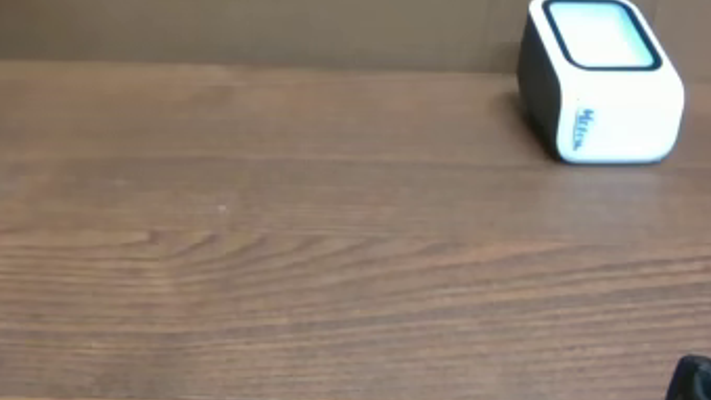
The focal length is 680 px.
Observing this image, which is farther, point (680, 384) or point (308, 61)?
point (308, 61)

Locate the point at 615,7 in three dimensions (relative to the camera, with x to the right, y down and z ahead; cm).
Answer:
(20.0, -15.0, 53.4)

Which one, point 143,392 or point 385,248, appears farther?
point 385,248

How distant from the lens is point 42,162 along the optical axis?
0.454 meters

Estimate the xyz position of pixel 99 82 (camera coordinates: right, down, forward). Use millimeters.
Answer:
(-222, -101, 565)

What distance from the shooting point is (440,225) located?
428mm

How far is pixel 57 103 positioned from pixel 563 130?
389 mm

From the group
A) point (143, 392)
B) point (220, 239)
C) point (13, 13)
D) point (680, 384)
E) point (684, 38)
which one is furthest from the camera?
point (684, 38)

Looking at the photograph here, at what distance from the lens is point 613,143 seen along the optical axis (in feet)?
1.628

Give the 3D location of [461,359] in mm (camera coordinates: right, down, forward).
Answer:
(50, 76, 339)

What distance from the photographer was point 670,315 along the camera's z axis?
37.6 cm

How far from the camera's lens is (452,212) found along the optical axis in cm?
44.0

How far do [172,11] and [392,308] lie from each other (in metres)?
0.370

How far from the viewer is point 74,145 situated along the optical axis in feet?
1.560

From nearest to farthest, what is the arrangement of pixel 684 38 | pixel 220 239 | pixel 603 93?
pixel 220 239 < pixel 603 93 < pixel 684 38

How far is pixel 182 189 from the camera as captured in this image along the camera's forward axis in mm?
440

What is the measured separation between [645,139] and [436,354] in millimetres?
259

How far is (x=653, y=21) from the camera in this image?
24.52 inches

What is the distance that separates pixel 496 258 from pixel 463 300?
44mm

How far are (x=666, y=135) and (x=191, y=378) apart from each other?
1.218 feet

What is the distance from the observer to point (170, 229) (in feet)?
1.321

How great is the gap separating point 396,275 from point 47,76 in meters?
0.374

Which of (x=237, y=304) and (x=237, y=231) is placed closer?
(x=237, y=304)
